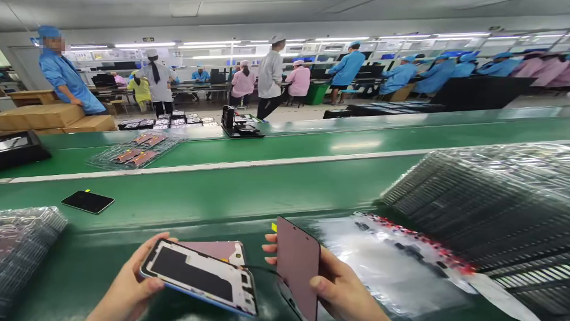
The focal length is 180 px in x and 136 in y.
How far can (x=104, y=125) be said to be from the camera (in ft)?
4.503

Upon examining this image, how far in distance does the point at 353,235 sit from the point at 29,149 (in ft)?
4.026

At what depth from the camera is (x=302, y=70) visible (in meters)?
4.225

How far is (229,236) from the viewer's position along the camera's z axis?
16.97 inches

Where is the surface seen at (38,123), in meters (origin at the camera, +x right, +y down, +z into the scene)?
(-2.214, -0.479, 0.934)

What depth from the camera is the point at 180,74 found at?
379.7 cm

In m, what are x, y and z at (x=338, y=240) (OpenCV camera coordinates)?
(0.108, 0.240, 0.513)

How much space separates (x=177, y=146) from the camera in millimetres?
788

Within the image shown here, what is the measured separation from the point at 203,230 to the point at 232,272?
0.604 ft

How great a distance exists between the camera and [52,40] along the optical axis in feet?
3.203

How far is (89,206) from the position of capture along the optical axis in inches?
14.47

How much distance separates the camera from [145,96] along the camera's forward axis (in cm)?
301.1

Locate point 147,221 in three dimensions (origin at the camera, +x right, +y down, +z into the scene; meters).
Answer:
(-0.341, 0.221, 0.390)

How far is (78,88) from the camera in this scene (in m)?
1.284
